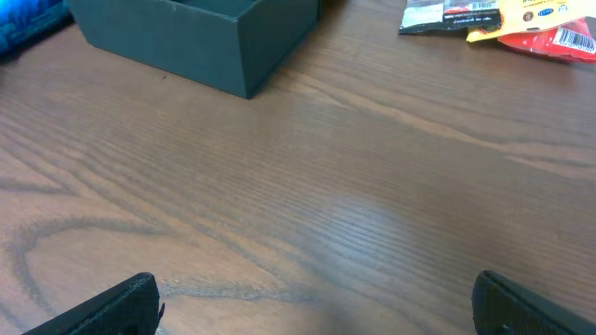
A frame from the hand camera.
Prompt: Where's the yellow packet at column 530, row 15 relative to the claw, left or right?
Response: Right.

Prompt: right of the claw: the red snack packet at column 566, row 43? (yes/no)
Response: Yes.

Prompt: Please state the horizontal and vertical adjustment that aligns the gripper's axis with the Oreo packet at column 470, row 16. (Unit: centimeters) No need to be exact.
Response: 19 cm right, then 9 cm up.

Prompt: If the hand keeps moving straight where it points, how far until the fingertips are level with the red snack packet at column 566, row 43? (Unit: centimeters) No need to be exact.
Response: Approximately 32 cm.

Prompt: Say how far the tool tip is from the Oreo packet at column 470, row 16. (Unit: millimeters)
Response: Approximately 410 mm.

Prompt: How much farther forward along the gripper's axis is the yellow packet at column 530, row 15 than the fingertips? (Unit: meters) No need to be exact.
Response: Approximately 0.34 m.

